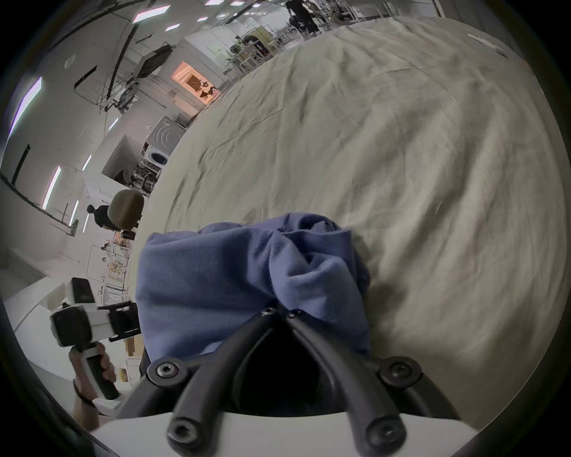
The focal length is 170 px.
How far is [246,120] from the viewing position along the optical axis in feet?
0.870

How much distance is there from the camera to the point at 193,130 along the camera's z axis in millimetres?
692

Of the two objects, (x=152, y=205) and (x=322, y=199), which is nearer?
(x=322, y=199)

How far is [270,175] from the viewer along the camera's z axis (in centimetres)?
16.2

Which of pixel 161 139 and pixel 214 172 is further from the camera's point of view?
pixel 161 139

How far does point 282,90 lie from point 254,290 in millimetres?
320

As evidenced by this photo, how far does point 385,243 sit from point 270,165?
13.3cm

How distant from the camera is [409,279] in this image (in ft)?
0.232

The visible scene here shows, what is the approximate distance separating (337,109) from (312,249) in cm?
15.1

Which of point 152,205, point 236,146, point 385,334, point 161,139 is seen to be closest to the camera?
point 385,334

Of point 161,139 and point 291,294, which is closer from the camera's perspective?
point 291,294

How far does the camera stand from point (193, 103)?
17.135 ft

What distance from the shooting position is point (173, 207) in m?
0.326

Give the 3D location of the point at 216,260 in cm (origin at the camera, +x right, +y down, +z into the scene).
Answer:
(-4.7, 2.2, 10.8)

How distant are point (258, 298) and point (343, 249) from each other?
0.211 feet

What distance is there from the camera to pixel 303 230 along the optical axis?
9.6 cm

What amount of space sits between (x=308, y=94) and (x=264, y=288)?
24.4cm

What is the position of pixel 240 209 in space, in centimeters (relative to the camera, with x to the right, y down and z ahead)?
(-4.6, -2.0, 16.9)

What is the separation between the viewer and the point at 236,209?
17.4 cm

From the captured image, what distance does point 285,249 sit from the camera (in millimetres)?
91

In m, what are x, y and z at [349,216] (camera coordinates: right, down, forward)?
(0.041, -0.008, 0.103)

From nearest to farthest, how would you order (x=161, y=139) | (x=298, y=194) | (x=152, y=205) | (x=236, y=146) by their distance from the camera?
(x=298, y=194), (x=236, y=146), (x=152, y=205), (x=161, y=139)

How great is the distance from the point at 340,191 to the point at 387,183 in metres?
0.033
